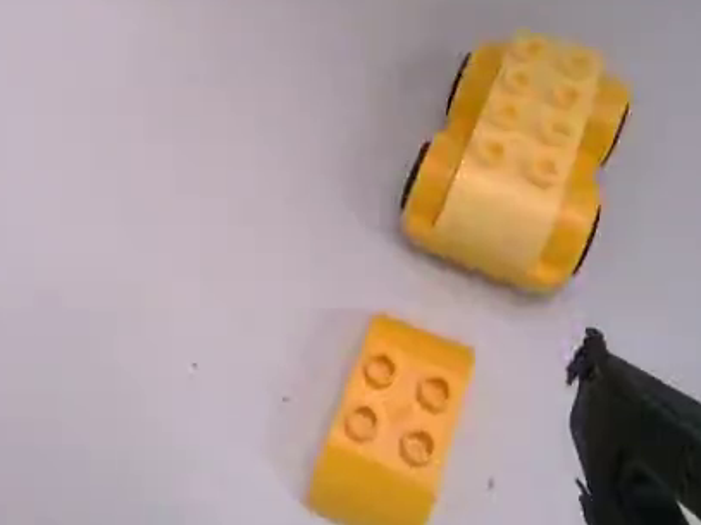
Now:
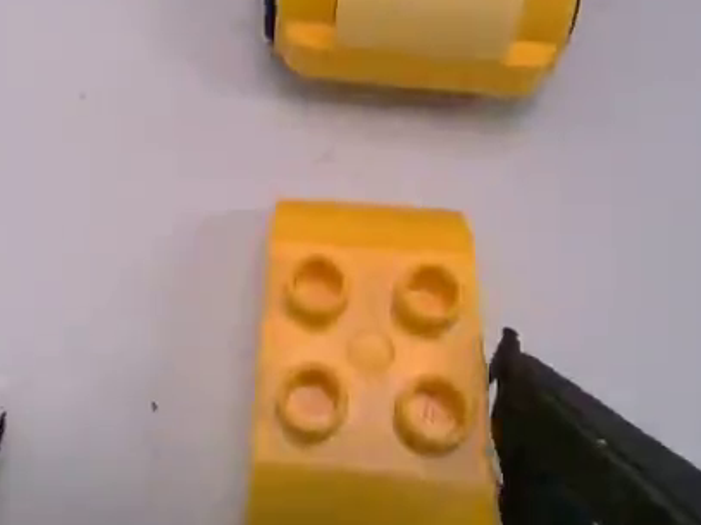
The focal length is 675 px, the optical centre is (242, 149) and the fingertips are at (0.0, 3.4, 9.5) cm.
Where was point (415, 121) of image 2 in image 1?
[475, 287]
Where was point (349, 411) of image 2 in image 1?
[379, 434]
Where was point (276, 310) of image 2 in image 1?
[357, 371]
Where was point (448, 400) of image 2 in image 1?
[427, 444]
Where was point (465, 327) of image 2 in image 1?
[448, 413]
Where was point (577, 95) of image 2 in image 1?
[587, 296]
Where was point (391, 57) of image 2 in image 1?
[464, 251]
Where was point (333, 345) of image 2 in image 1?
[381, 399]
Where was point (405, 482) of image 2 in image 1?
[397, 475]
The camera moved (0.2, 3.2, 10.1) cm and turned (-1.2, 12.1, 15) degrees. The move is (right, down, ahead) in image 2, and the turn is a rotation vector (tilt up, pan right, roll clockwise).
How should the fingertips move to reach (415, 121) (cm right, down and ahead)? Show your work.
Match in image 1: (475, 287)
Lens distortion: small
Without the rotation = (475, 287) rotated by (1.2, -12.1, -15) degrees = (349, 222)
Parallax in y = 222 - 121 = 101 px
Pixels from centre = 222 - 149 = 73 px
Depth = (focal length * move down - pixels from centre * move ahead) / parallax = (675 * 3.2 - 73 * 10.1) / 101 = (2160 - 737.3) / 101 = 1422.7 / 101 = 14.1 cm
Right of the camera = (x - centre x) * depth / focal length = (415 - 242) * 14.1 / 675 = 3.6 cm
Down from the camera = (y - centre y) * depth / focal length = (121 - 149) * 14.1 / 675 = -0.6 cm
From the fingertips = (right, down, depth) - fingertips = (3.6, -0.6, 14.1) - (0.0, 3.4, 9.5) = (3.6, -4.0, 4.6) cm
Between the fingers? no
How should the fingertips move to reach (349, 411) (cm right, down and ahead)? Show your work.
Match in image 1: (379, 434)
Lens distortion: small
Without the rotation = (379, 434) rotated by (1.2, -12.1, -15) degrees = (300, 384)
Parallax in x = 300 - 349 = -49 px
Pixels from centre = 300 - 242 = 58 px
Depth = (focal length * move right - pixels from centre * move ahead) / parallax = (675 * 0.2 - 58 * 10.1) / (-49) = (135 - 585.8) / (-49) = -450.8 / (-49) = 9.2 cm
Right of the camera = (x - centre x) * depth / focal length = (349 - 242) * 9.2 / 675 = 1.5 cm
Down from the camera = (y - centre y) * depth / focal length = (411 - 149) * 9.2 / 675 = 3.6 cm
From the fingertips = (right, down, depth) - fingertips = (1.5, 3.6, 9.2) - (0.0, 3.4, 9.5) = (1.5, 0.2, -0.3) cm
Between the fingers? yes
